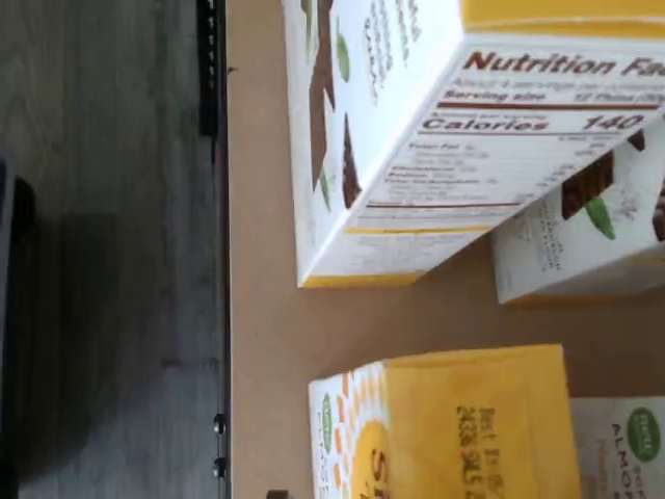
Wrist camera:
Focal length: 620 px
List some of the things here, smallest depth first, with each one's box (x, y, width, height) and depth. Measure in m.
1. yellow and white box: [283, 0, 382, 287]; 0.118 m
2. yellow and white box: [309, 345, 272, 154]; 0.137 m
3. yellow and white box: [493, 117, 172, 186]; 0.212 m
4. yellow and white box: [571, 397, 94, 102]; 0.239 m

